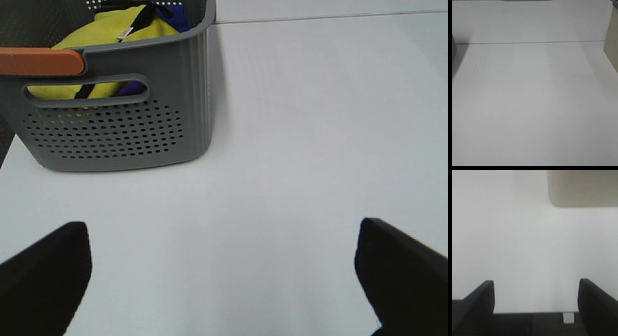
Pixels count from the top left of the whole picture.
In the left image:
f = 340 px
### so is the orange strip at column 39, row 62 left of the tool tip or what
yes

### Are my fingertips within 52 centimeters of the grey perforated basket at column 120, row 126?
yes

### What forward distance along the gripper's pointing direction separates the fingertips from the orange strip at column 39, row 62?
19 centimeters

